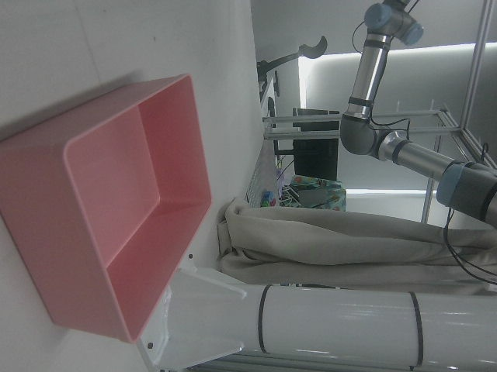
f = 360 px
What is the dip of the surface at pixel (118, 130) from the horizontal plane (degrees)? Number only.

0

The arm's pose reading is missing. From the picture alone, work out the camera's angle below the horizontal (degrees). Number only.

12

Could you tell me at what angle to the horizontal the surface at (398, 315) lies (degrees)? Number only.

87

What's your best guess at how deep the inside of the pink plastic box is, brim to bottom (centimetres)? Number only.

10

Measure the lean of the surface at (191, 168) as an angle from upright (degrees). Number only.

0

